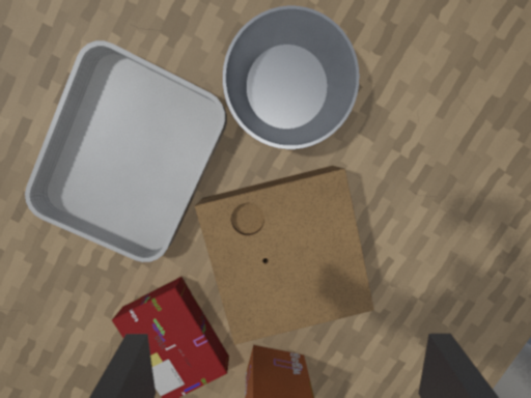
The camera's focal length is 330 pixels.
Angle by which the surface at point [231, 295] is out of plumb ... 90 deg
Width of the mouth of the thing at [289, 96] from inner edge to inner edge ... 9 cm
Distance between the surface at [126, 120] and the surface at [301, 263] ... 18 cm
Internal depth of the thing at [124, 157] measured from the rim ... 2 cm
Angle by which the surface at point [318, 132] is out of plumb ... 21 deg
